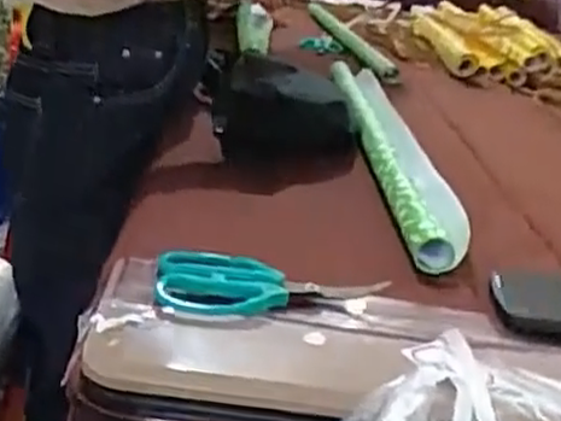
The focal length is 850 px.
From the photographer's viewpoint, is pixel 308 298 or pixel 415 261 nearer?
pixel 308 298

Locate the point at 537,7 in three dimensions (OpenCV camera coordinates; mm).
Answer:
(653, -516, 2176)

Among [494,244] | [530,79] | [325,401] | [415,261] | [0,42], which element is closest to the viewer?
[325,401]

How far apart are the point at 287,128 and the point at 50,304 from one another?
1.146ft

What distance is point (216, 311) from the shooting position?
52.6cm

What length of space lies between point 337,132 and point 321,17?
0.85m

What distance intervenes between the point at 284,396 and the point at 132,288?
0.14m

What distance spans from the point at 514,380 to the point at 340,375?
3.98 inches

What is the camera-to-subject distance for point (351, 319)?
1.813ft

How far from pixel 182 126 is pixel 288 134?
133mm

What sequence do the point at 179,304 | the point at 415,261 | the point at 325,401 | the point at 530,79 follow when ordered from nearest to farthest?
the point at 325,401, the point at 179,304, the point at 415,261, the point at 530,79

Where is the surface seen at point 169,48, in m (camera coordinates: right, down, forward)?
(-0.126, -0.184, 0.949)

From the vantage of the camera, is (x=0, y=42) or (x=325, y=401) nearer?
(x=325, y=401)

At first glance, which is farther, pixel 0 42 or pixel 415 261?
pixel 0 42

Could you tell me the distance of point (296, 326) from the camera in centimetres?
53.1

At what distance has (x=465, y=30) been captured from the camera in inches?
63.97

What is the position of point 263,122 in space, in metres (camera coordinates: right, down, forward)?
(-0.020, -0.102, 0.977)

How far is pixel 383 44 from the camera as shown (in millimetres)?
1550

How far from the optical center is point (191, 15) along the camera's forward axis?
40.79 inches

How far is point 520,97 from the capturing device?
4.406ft

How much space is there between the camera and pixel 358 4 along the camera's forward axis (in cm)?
193.0

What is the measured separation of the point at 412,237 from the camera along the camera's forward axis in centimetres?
64.4

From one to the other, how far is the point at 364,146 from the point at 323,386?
44.3cm
